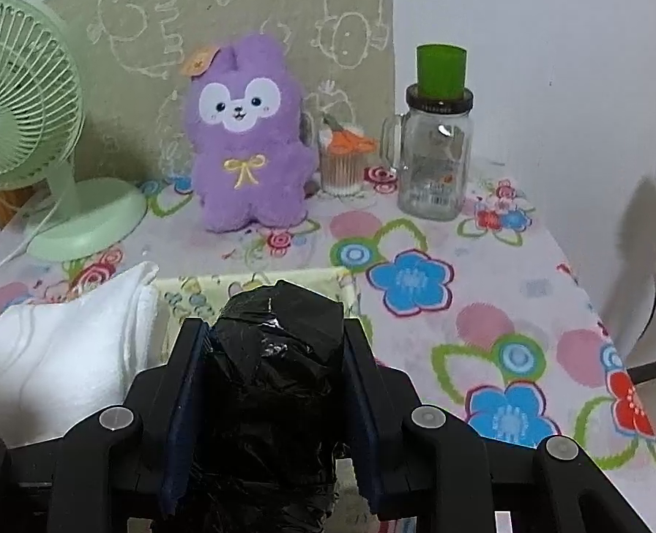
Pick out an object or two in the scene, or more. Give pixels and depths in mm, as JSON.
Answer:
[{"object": "black plastic-wrapped roll", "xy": [267, 420], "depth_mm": 95}, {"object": "desk", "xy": [531, 303], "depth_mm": 396}]

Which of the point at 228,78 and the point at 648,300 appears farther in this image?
the point at 648,300

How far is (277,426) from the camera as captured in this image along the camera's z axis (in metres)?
0.10

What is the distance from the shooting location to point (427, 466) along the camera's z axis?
7.4cm

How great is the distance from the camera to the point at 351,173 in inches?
21.09

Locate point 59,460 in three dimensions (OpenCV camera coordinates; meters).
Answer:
(-0.044, 0.035, 0.062)

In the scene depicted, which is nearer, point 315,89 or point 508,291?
point 508,291

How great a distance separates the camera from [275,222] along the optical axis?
0.49 metres

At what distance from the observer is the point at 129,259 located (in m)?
0.47

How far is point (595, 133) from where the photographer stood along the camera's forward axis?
585 mm

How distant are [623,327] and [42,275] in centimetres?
93.9

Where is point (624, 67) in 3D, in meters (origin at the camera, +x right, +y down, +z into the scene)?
(0.455, -0.274, 0.518)

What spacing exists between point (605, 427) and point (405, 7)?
19.33 inches

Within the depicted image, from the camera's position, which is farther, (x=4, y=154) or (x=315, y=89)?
(x=315, y=89)

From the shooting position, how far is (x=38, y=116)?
330 mm

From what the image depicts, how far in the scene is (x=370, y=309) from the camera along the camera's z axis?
404mm

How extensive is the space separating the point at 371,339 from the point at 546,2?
48.0 cm

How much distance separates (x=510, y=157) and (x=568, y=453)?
61.2 centimetres
